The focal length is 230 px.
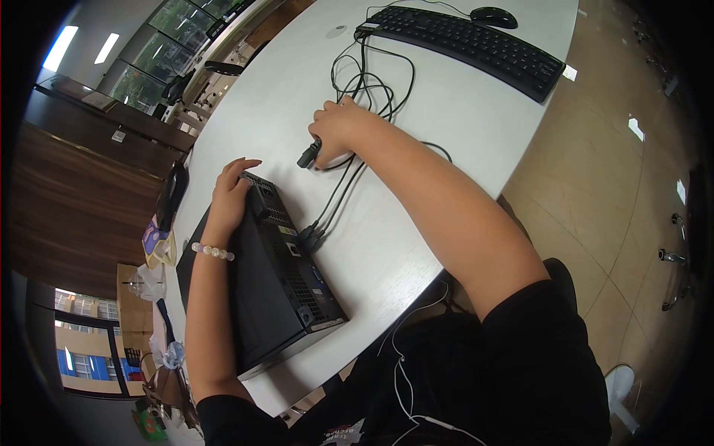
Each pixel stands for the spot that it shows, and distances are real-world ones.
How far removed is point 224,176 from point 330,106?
19.2cm

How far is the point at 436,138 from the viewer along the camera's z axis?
0.289 metres

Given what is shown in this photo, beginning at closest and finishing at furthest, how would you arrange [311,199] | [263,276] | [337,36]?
[263,276] < [311,199] < [337,36]

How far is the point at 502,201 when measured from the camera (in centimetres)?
48.8

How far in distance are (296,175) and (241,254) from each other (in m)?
0.180

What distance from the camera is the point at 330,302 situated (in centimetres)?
29.0

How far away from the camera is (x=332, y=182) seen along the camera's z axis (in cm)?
36.2

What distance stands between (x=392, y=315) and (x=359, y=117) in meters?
0.253

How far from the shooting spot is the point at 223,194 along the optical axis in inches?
10.74

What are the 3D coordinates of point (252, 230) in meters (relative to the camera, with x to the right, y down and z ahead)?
(-0.136, 0.011, 0.281)

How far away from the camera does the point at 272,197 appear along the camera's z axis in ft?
1.239

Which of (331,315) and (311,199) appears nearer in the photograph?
(331,315)

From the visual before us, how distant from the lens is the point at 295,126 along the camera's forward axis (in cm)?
44.7

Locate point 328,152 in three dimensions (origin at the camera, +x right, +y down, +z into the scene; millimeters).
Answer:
(-35, -93, 290)

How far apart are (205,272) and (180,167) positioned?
2.310ft

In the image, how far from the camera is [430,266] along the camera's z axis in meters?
0.262

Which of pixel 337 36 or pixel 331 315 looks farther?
pixel 337 36

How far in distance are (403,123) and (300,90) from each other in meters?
0.314

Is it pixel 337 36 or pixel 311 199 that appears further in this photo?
pixel 337 36

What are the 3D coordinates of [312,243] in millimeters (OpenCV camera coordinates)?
(-61, 29, 324)

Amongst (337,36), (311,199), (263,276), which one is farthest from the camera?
(337,36)

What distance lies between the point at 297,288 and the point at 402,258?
134mm

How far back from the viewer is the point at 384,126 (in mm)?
238
